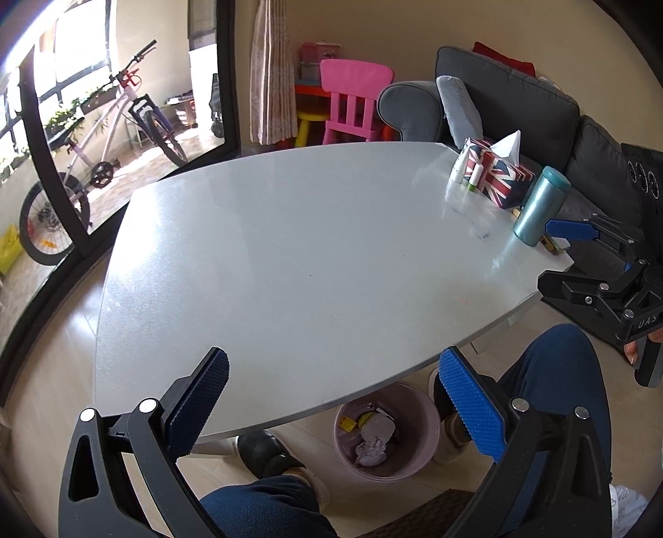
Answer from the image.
Comparing the spot at (516,231) with the spot at (497,355), the nearer to the camera is the spot at (516,231).
The actual distance between the spot at (516,231) and the spot at (354,258) is close to 35.4 centimeters.
Taking the spot at (196,427) as the reference, the spot at (354,258) is farther away by 26.5 centimeters.
Relative to the camera, the spot at (405,426) sits at a depth of 53.7 centimeters.
Between the spot at (337,303) and the spot at (228,114), the more distant from the lens is the spot at (228,114).
